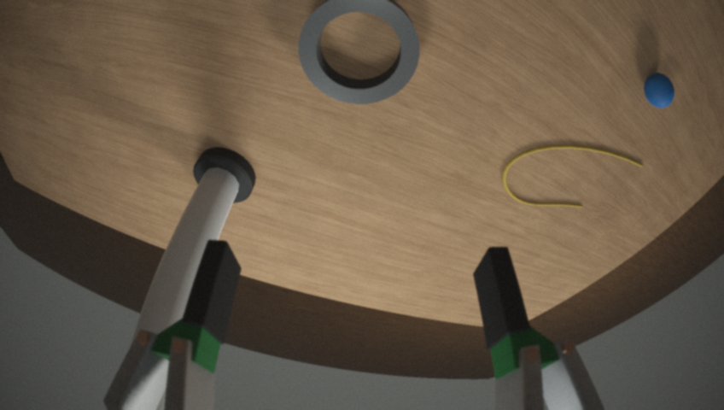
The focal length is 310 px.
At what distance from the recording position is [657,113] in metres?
0.262

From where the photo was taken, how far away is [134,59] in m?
0.265

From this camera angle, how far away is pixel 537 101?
0.948 ft

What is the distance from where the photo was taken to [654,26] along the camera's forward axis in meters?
0.185

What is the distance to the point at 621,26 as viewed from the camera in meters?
0.201

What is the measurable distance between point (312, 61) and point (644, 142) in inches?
17.84

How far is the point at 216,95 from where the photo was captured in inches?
12.13

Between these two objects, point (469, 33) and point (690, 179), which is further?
point (690, 179)

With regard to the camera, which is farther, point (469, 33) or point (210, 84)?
point (210, 84)

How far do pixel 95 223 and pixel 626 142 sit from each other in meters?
2.890

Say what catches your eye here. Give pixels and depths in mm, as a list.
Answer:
- ball (659, 90): 210 mm

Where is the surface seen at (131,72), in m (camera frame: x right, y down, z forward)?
(-0.283, -0.163, 0.277)

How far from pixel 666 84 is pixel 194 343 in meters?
0.452

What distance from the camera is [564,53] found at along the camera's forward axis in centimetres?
24.2

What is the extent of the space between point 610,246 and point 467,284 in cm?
32.4

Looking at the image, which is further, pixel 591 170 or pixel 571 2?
pixel 591 170

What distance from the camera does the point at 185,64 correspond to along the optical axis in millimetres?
277

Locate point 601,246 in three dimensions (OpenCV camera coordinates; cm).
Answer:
(48.5, 8.4, 48.3)
